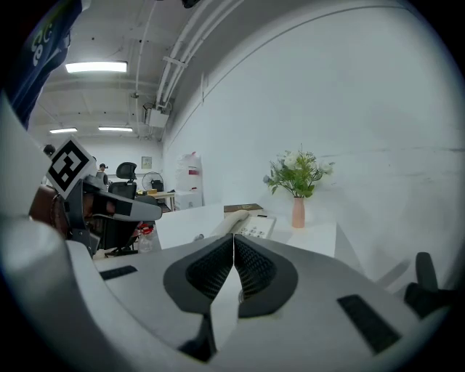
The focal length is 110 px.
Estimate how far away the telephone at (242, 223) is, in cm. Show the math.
True size: about 17.9 cm
Endpoints: (221, 222), (274, 225)
Size in pixels = sqrt((274 - 221)^2 + (225 - 222)^2) = 53 px
Depth = focal length * true size / size in pixels = 110 * 17.9 / 53 = 37.2 cm
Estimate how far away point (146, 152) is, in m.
4.374
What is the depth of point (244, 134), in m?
0.801
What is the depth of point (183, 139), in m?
2.034
